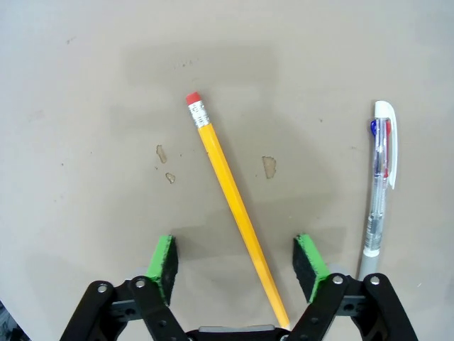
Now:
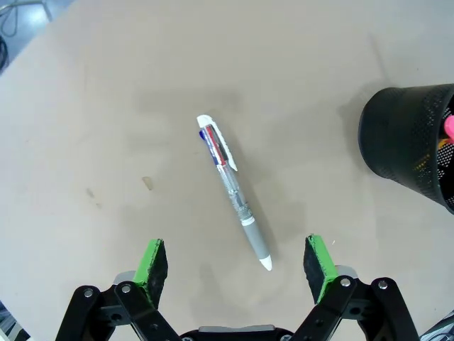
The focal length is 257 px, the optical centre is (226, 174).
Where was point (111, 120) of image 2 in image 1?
[244, 53]
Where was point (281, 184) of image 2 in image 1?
[416, 216]
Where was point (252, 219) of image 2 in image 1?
[379, 251]
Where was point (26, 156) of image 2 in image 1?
[61, 65]
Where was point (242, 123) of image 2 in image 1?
[413, 133]
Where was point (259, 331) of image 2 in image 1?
on the gripper
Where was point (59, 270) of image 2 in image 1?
[65, 246]
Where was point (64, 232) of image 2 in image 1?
[90, 199]
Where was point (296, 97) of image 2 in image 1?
out of view
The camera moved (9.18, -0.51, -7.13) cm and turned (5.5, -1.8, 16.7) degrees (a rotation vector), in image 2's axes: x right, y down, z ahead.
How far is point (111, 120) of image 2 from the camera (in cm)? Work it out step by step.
Match in image 1: (244, 53)
Lens distortion: too large to triangulate
Estimated depth ≈ 19.5 cm
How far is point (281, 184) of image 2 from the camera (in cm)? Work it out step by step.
Match in image 1: (416, 216)
Lens distortion: too large to triangulate
Estimated depth ≈ 20.2 cm
